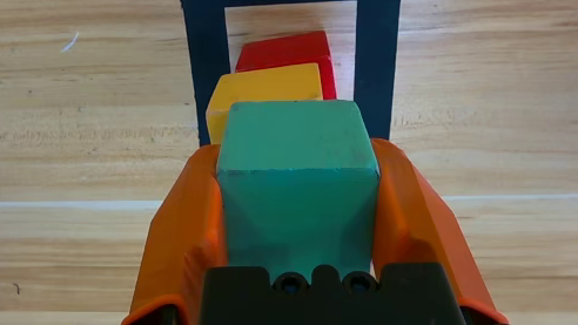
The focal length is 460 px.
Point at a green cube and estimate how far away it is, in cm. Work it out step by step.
Pixel: (295, 183)
Opposite edges: (221, 190), (377, 190)
Size in pixels = 377 - 221 = 156 px
Real size ≈ 3.9 cm
Distance from the camera = focal length · real size / size in pixels = 460 · 3.9 / 156 = 11.5 cm
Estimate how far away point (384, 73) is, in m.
0.230
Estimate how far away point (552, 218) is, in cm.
26.3
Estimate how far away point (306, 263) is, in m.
0.125
